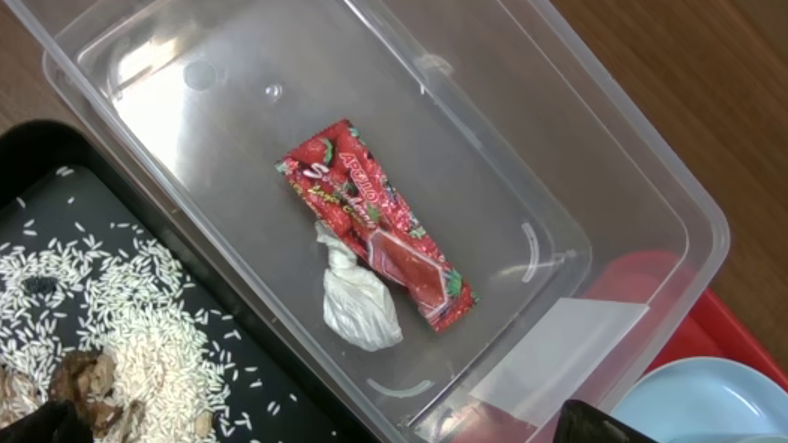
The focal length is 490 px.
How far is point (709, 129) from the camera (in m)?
0.367
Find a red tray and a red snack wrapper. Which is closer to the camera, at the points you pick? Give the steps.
Red tray: at (713, 334), depth ~ 33.6 cm
Red snack wrapper: at (333, 172), depth ~ 28.1 cm
Depths: 28.1 < 33.6
Answer: red snack wrapper
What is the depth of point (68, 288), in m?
0.266
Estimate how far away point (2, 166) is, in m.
0.246
